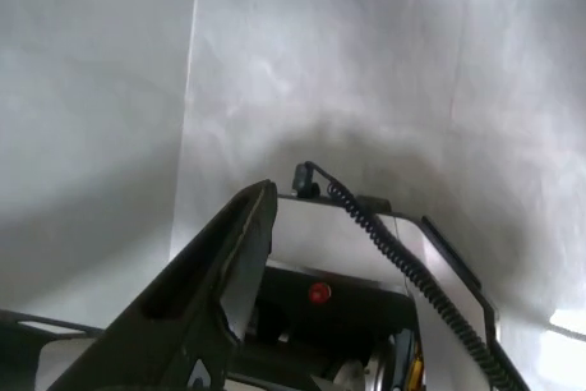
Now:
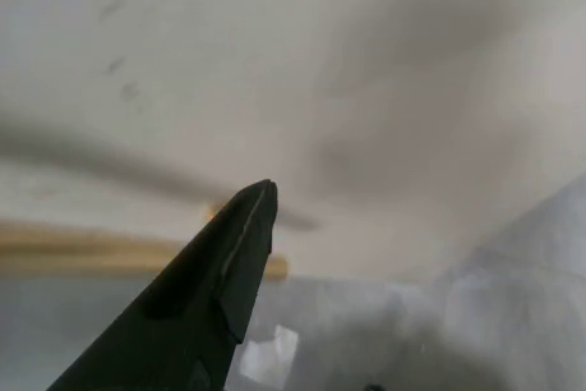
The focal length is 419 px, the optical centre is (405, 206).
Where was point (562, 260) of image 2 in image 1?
[563, 59]
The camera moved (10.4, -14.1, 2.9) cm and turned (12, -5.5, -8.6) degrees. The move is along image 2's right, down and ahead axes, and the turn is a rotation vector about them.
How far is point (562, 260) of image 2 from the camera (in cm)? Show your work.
In image 1: (563, 59)
Lens distortion: small
Corrected for the turn = (563, 59) rotated by (-12, 5.5, 8.6) degrees = (617, 175)
Parallax in y = 175 - 260 = -85 px
Pixels from centre = 175 - 206 = -31 px
Depth = (focal length * move down - pixels from centre * move ahead) / parallax = (419 * (-14.1) - (-31) * 2.9) / (-85) = (-5907.9 - (-89.9)) / (-85) = -5818 / (-85) = 68.4 cm
